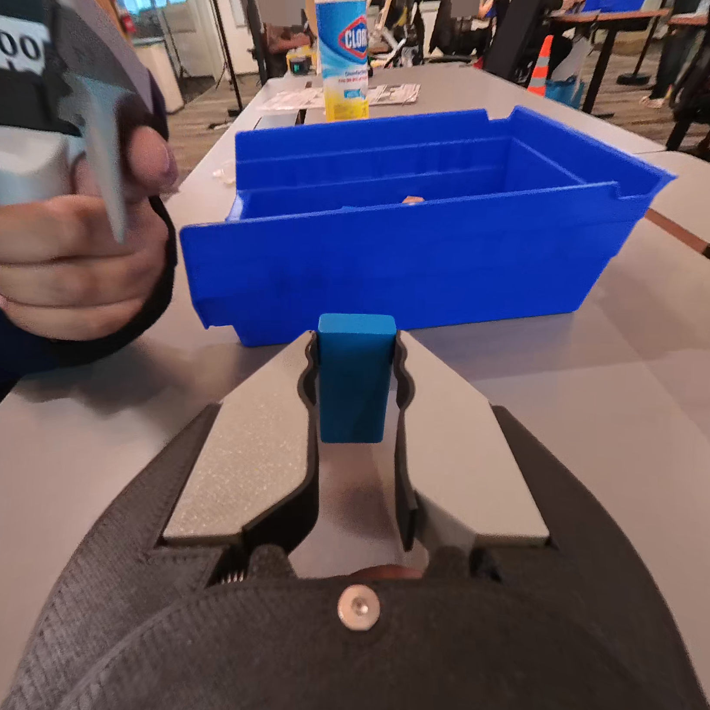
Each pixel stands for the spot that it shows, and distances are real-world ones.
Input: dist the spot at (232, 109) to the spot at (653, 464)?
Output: 584.2cm
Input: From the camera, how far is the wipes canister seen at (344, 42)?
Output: 59.5cm
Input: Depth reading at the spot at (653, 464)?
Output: 18.4cm
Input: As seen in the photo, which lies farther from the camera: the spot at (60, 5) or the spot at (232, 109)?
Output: the spot at (232, 109)
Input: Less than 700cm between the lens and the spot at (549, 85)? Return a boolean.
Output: true
